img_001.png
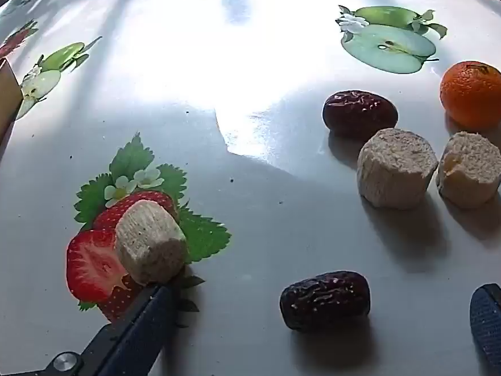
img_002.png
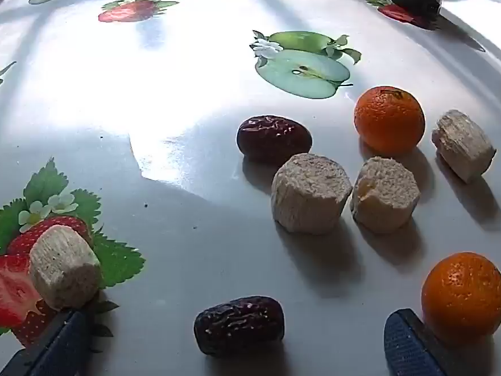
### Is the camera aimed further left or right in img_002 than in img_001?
Right.

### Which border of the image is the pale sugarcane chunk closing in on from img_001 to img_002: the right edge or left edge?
Left edge.

